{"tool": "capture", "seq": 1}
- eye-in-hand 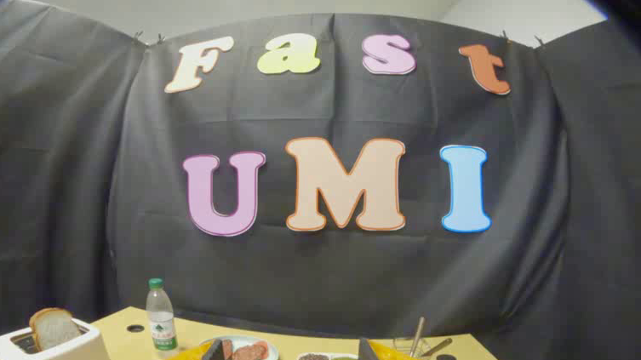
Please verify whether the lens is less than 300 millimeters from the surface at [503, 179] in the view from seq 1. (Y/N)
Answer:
N
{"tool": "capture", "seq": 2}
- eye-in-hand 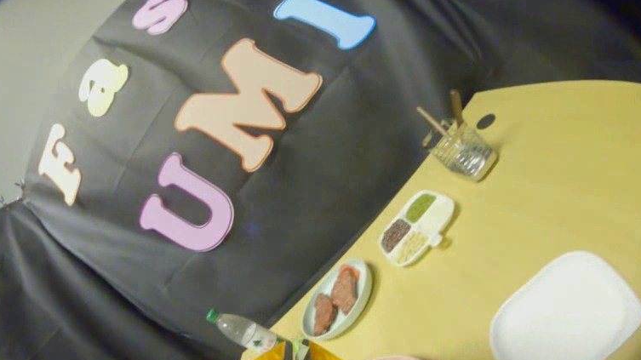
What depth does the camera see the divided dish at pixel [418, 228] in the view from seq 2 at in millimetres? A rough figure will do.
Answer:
498 millimeters
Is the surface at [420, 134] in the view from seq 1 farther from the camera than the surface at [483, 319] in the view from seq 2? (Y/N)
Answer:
Y
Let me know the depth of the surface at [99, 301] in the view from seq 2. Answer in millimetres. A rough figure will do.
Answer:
699 millimeters
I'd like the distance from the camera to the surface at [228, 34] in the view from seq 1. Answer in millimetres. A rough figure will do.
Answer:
1075 millimeters
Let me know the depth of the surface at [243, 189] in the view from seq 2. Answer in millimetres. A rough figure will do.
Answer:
821 millimeters
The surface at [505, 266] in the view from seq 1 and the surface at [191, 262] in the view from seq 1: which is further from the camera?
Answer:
The surface at [191, 262] in the view from seq 1
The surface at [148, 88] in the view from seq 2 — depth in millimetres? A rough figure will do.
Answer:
764 millimeters
